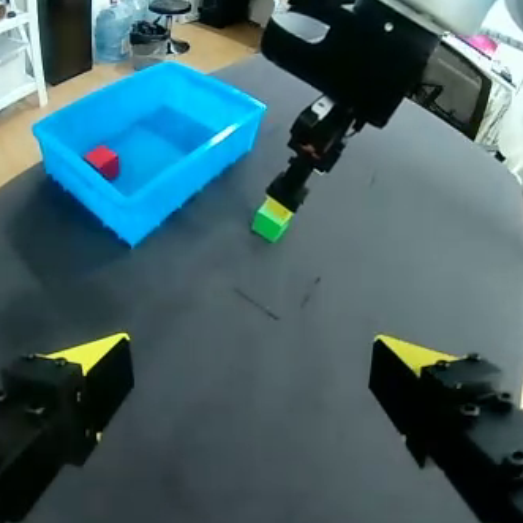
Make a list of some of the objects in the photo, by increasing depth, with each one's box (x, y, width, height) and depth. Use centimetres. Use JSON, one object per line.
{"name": "red cube", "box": [85, 145, 35, 35], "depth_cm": 33.0}
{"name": "blue plastic bin", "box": [33, 62, 232, 184], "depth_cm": 43.3}

